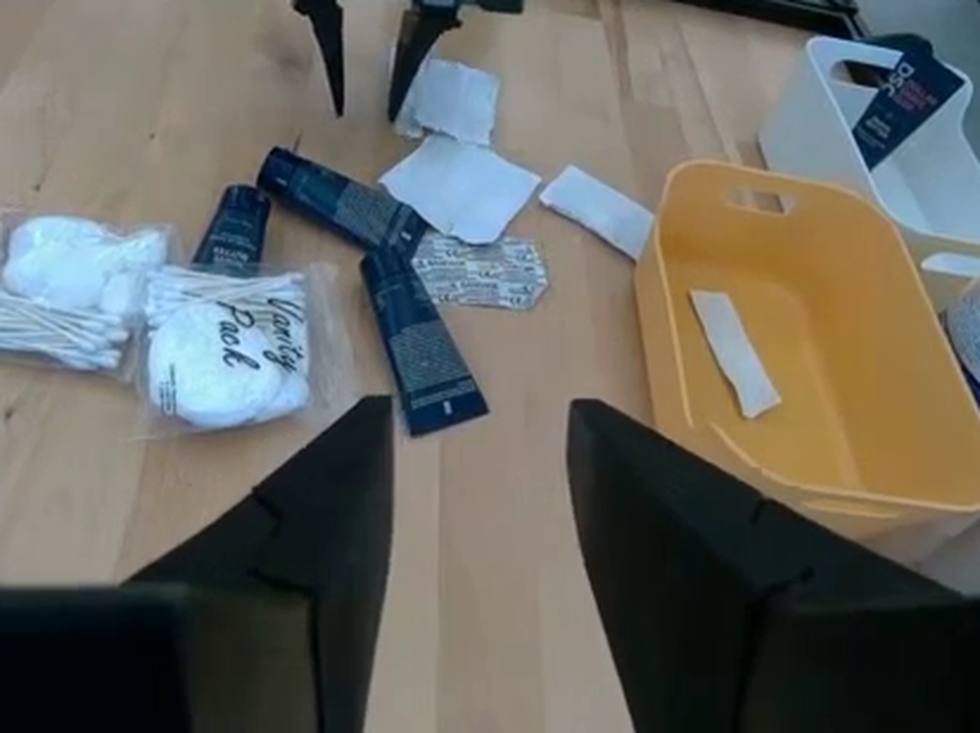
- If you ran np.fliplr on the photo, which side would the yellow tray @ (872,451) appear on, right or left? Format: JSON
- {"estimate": "left"}
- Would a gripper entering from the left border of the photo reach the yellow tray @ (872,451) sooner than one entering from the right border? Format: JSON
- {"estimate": "no"}
